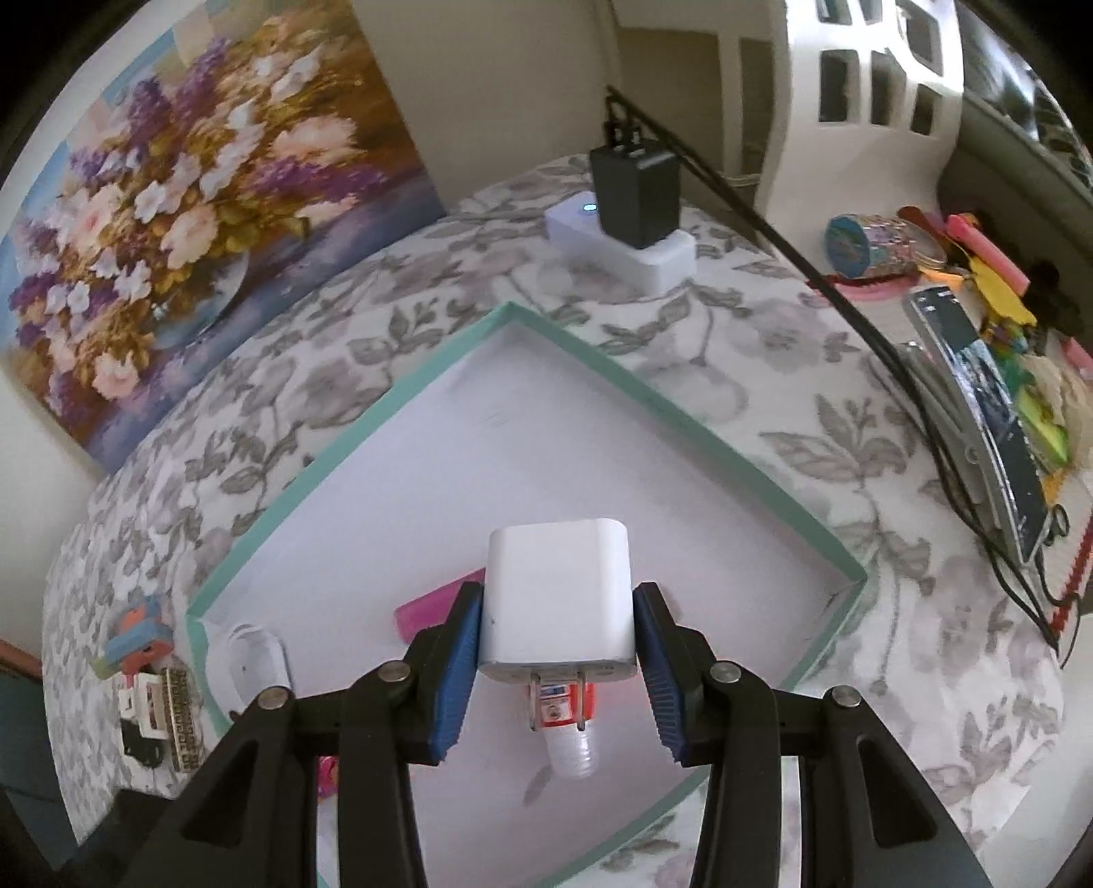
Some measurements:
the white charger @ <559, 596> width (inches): 1.6
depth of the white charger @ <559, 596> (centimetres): 10.9
